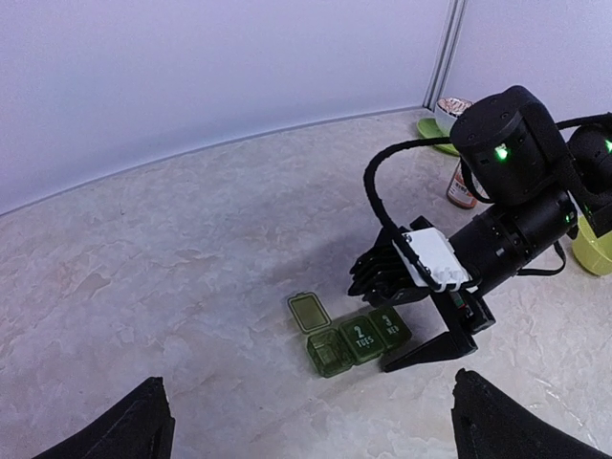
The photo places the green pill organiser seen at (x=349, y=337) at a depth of 276 mm.
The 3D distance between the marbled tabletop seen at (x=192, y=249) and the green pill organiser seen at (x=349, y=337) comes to 196 mm.
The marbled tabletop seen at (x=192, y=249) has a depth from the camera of 360 mm.
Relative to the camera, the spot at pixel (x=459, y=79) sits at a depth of 747 mm.
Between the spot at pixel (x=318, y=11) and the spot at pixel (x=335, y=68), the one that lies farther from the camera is the spot at pixel (x=335, y=68).
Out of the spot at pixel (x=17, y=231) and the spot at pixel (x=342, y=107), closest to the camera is the spot at pixel (x=17, y=231).
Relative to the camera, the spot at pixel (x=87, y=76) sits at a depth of 359 mm.
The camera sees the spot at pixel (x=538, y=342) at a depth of 308 mm.
